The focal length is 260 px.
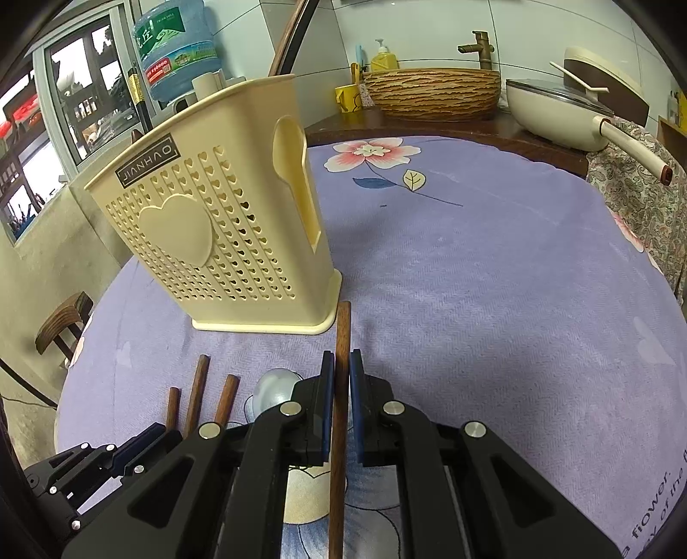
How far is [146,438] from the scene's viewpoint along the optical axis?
0.119 meters

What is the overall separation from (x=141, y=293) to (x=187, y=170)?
0.271 meters

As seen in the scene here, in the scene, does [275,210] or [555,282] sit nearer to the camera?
[275,210]

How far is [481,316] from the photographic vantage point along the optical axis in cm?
15.6

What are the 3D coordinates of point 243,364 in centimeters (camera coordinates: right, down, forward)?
(-7.2, 5.3, 17.5)

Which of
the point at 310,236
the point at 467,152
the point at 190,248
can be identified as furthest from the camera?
the point at 467,152

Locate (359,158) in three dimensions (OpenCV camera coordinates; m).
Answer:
(0.026, -0.209, 0.383)

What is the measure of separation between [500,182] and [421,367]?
255mm

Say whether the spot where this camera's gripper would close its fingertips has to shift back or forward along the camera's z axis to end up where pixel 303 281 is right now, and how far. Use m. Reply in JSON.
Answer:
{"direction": "forward", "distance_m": 0.021}

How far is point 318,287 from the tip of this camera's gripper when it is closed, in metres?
0.056

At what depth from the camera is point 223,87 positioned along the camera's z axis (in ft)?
1.635

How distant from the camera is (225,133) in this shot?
3.20 inches

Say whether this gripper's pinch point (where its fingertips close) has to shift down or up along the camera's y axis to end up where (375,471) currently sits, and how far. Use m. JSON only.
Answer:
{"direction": "down", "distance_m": 0.056}

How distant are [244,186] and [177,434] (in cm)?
16.4

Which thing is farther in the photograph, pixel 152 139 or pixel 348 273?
pixel 348 273

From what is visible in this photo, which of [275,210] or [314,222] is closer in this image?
[275,210]

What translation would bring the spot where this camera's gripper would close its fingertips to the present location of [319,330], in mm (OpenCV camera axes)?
(-17, -9, 50)

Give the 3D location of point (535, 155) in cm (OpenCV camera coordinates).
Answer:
(39.5, -27.6, 38.1)

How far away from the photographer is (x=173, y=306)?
23.7cm

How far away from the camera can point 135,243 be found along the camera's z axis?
13.4cm

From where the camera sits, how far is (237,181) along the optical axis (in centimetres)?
9.9

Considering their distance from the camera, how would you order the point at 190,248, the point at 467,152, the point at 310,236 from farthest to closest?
1. the point at 467,152
2. the point at 310,236
3. the point at 190,248

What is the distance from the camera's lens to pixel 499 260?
183 mm

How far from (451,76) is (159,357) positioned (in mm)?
693

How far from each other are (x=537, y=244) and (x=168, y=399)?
333mm

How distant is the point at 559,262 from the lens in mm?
161
